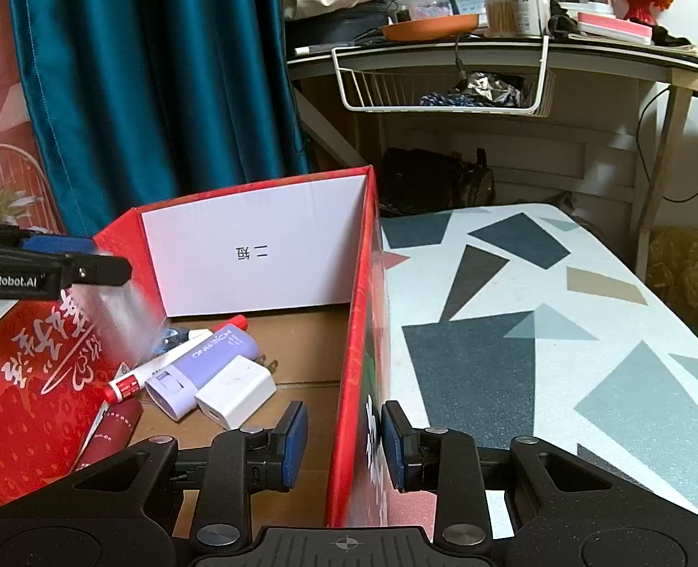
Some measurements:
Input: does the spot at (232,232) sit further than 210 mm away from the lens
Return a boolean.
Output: True
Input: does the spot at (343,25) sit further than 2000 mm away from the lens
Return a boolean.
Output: False
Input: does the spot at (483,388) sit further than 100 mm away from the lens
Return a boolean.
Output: True
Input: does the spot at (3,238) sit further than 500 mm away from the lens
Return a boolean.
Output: False
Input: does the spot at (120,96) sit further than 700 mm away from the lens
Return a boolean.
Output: False
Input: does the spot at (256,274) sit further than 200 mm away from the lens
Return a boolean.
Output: True
